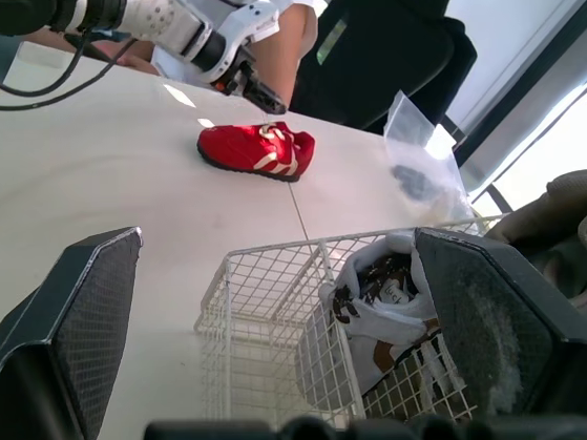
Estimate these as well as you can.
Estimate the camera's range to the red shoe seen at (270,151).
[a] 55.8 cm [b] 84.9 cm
[a]
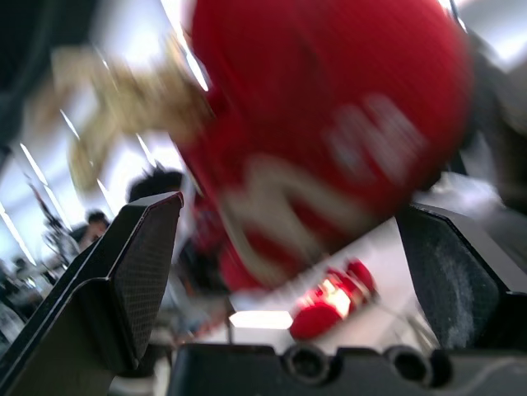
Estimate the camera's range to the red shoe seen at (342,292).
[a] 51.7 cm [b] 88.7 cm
[a]
